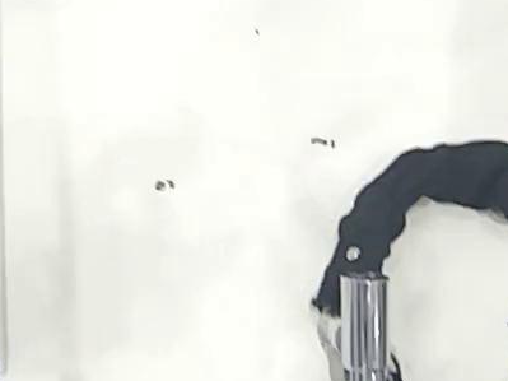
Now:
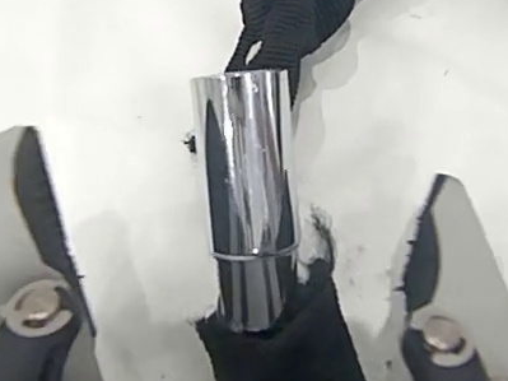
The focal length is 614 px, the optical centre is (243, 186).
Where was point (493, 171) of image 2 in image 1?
[477, 326]
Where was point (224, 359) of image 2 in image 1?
out of view
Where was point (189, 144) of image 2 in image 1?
[308, 300]
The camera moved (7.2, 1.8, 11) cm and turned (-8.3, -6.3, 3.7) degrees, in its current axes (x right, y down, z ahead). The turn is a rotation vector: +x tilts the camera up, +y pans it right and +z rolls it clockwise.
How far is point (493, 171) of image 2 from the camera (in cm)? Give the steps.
Match in image 1: (477, 326)
Lens distortion: small
With the camera's turn undone = (477, 326) rotated by (8.3, 6.3, -3.7) degrees = (558, 222)
Shift in x = 558 - 493 = 65 px
Pixels from centre = 558 - 243 = 315 px
Depth = (focal length * move right - pixels from centre * move ahead) / shift = (614 * 7.2 - 315 * 11) / 65 = (4420.8 - 3465) / 65 = 955.8 / 65 = 14.7 cm
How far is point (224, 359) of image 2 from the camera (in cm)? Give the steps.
Match in image 1: out of view, so can't triangulate
Estimated depth ≈ 11.5 cm
